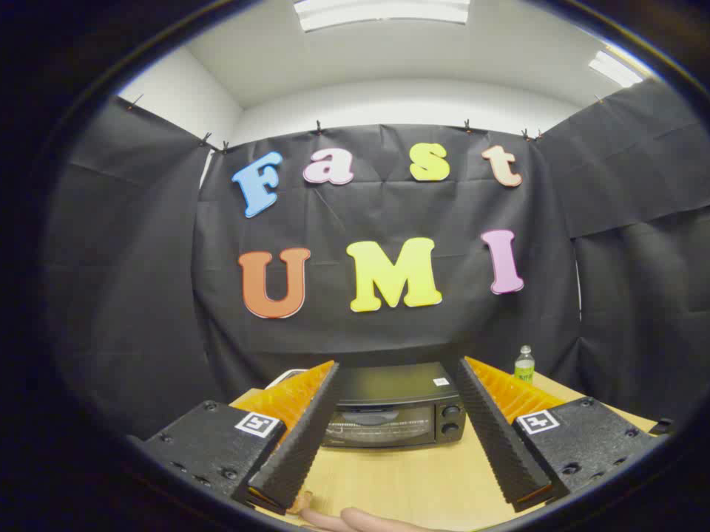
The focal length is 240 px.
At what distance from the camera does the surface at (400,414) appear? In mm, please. 375 millimetres from the camera.
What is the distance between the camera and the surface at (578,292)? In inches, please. 30.9 inches from the camera.
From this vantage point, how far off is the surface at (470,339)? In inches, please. Depth: 32.1 inches.
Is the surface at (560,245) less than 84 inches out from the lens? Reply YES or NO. YES
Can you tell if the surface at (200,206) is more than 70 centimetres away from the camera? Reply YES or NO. YES
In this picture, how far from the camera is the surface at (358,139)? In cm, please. 114.0 centimetres.
